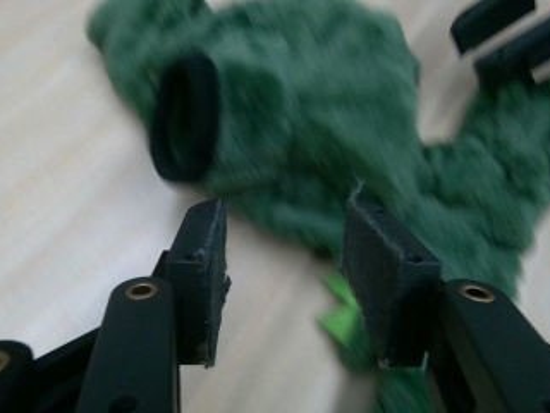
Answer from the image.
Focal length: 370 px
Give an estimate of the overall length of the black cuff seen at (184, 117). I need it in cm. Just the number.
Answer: 5.2
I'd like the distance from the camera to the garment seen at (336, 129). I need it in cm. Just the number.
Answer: 15.4
